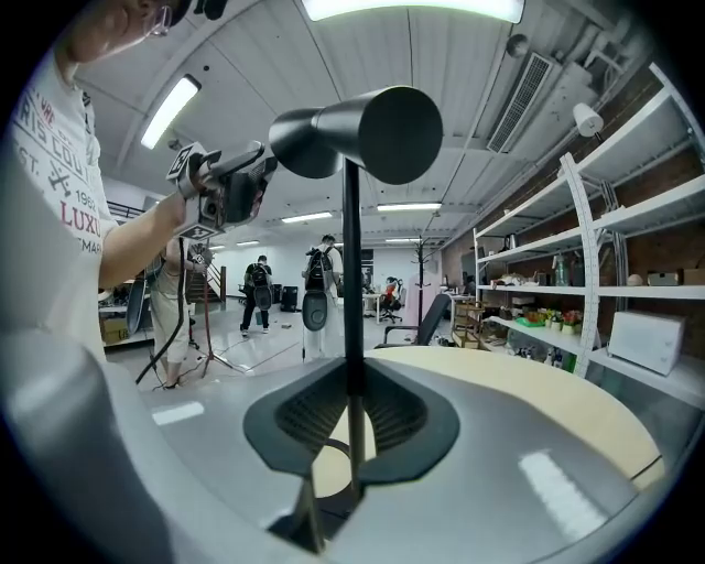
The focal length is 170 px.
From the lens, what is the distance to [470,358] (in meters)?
0.590

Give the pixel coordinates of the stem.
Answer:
(350,277)

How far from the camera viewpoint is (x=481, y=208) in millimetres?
2953

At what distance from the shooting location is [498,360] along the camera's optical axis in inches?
20.66

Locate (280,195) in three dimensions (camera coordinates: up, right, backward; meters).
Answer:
(1.750, -1.588, -3.154)

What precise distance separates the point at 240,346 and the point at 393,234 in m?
4.583

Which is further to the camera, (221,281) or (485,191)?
(221,281)

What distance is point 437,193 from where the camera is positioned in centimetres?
297.6

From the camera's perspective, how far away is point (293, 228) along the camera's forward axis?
4.937 meters

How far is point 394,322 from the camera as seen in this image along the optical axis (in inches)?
165.75

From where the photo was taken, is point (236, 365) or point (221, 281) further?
point (221, 281)

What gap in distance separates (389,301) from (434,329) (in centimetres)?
334.8

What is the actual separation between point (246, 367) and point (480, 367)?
249.9 cm

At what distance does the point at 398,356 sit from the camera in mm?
678

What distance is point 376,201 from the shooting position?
3506 mm

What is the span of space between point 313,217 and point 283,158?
3.419 meters

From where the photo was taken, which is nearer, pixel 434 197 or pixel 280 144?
pixel 280 144

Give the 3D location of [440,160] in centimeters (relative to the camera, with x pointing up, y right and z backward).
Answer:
(177.1, 128.5, -203.2)
